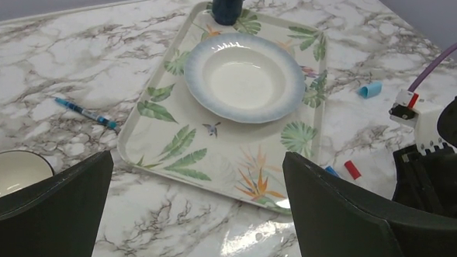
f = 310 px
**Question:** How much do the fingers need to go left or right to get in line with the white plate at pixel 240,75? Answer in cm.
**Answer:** It comes to 6.2 centimetres to the right.

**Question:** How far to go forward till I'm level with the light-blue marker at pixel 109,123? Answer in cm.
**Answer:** Looks like 22.9 centimetres.

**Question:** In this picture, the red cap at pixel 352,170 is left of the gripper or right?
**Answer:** The red cap at pixel 352,170? right.

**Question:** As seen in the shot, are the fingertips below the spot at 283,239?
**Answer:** No.

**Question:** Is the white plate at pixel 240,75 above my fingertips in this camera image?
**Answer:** Yes.

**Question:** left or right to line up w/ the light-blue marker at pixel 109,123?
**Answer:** Left for the light-blue marker at pixel 109,123.

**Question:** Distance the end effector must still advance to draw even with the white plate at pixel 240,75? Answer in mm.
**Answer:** Roughly 342 millimetres ahead of the tips.

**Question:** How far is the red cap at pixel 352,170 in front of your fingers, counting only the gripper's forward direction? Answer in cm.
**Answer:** Something like 16.6 centimetres.

